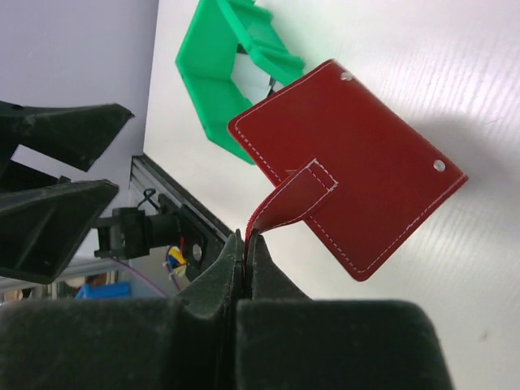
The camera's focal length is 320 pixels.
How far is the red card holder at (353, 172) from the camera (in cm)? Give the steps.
Real span ≈ 10.9 cm
Edge pixels: (254, 106), (395, 248)
Span in the image = √((395 − 254)² + (248 − 106)²) = 200 px
Distance from the camera = focal length × real span ÷ span in the image = 320 × 10.9 ÷ 200 = 17.4 cm
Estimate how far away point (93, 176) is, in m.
0.774
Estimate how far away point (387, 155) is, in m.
0.171
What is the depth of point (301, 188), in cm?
15.5
